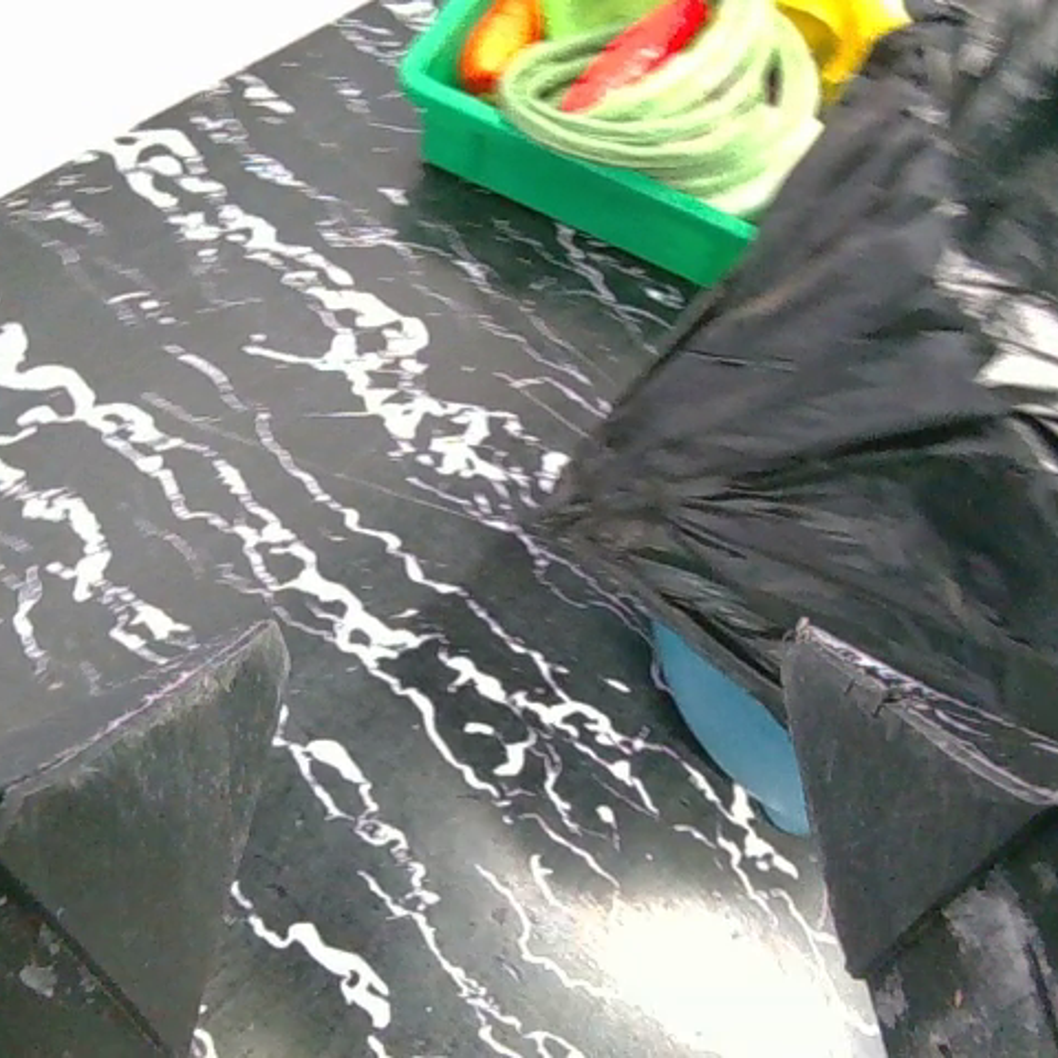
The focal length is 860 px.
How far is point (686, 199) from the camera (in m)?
0.458
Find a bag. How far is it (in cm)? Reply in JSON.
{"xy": [933, 400], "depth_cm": 15.9}
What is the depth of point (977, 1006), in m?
0.087
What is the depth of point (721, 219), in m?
0.457
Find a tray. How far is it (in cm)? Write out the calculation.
Location: (580, 166)
Edge pixels: (411, 41), (688, 281)
Size in pixels = √((688 - 411)² + (281 - 41)²) = 367 px
Real size ≈ 20.3 cm
Depth = focal length × real size / size in pixels = 860 × 20.3 / 367 = 47.6 cm
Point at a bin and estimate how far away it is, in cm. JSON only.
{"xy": [735, 717], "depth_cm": 34.0}
